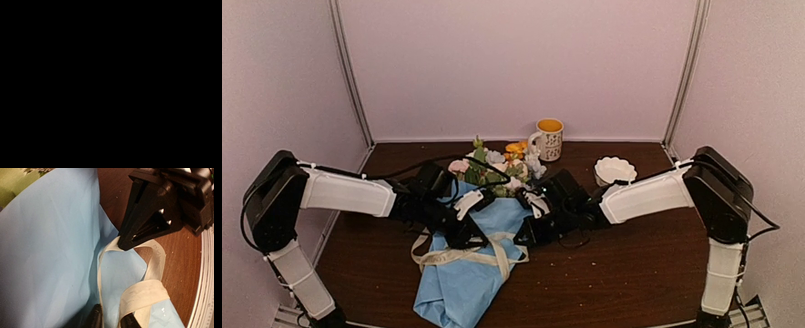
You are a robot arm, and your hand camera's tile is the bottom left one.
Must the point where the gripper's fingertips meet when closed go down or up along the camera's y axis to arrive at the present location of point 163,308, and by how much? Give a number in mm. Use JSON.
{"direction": "down", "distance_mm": 21}

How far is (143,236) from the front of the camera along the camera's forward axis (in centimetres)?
12.2

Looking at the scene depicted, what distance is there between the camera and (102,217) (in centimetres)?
17.0

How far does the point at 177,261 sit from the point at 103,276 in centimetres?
16.4

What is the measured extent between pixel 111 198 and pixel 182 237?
193 mm

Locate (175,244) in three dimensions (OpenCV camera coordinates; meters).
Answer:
(0.145, -0.014, 0.218)

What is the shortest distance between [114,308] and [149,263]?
0.094 metres

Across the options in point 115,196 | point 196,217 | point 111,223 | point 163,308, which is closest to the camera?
point 196,217

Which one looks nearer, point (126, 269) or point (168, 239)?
point (126, 269)

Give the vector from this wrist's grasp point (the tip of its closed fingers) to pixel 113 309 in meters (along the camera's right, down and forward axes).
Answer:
(0.003, 0.015, 0.027)

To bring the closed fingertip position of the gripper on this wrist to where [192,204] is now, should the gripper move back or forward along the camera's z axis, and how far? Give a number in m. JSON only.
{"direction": "back", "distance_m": 0.020}

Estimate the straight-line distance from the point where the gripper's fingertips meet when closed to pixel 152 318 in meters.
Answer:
0.060

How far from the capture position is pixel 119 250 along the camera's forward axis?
0.142m

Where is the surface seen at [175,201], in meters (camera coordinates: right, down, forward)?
(0.059, -0.045, 0.082)

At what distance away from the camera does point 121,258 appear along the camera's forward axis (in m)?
0.151

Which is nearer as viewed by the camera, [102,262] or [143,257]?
[102,262]

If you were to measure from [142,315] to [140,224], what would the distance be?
3.90 inches

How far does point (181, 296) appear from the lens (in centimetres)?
18.8

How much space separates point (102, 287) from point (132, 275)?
42 mm

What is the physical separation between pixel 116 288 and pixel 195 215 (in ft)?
0.390

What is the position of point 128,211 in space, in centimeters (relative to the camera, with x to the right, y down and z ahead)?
(2.0, -4.1, 11.1)

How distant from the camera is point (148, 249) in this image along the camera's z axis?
0.625 feet

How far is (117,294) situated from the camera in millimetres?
129

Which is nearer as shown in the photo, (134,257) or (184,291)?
(134,257)

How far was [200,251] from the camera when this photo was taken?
249 mm

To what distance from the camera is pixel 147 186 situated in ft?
0.279

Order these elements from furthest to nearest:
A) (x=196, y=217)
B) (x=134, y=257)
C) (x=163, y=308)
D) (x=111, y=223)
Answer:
(x=111, y=223)
(x=134, y=257)
(x=163, y=308)
(x=196, y=217)
